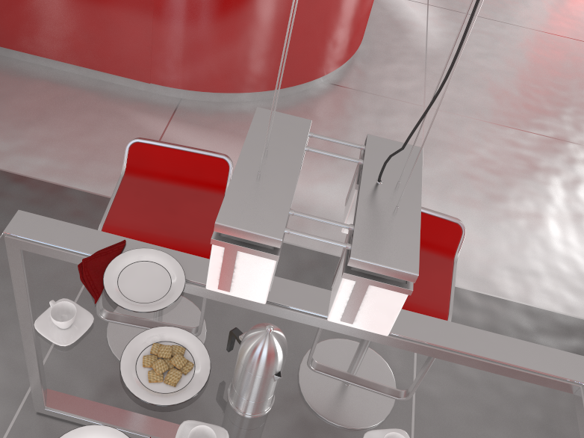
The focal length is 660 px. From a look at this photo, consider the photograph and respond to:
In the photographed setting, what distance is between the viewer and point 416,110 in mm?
4342

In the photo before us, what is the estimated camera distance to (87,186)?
10.9ft

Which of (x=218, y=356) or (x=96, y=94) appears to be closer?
(x=218, y=356)

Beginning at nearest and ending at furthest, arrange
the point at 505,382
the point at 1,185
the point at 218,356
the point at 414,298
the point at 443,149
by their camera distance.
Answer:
the point at 218,356
the point at 505,382
the point at 414,298
the point at 1,185
the point at 443,149

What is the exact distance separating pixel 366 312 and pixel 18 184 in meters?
2.69

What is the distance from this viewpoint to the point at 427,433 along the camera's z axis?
1610mm

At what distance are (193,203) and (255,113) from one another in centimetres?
125

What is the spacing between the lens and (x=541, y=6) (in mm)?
5816

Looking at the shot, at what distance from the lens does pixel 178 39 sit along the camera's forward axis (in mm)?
3654

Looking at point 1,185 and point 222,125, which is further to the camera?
point 222,125

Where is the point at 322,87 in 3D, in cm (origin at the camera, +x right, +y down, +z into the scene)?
(20, -86, 434)

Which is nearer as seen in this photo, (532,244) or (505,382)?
(505,382)

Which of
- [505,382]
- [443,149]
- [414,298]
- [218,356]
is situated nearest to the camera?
[218,356]

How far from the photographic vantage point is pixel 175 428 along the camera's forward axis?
4.91 ft

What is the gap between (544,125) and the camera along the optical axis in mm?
4486

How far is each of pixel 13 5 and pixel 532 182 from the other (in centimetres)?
321

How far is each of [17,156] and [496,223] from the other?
261 centimetres

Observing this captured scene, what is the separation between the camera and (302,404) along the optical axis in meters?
1.60

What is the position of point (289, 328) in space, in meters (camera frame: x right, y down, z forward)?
(-0.01, 0.29, 1.74)

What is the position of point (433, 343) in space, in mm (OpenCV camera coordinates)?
(375, 330, 1797)

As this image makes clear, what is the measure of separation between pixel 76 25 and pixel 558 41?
12.4ft

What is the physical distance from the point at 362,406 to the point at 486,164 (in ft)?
9.04

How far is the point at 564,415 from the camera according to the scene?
5.63 ft
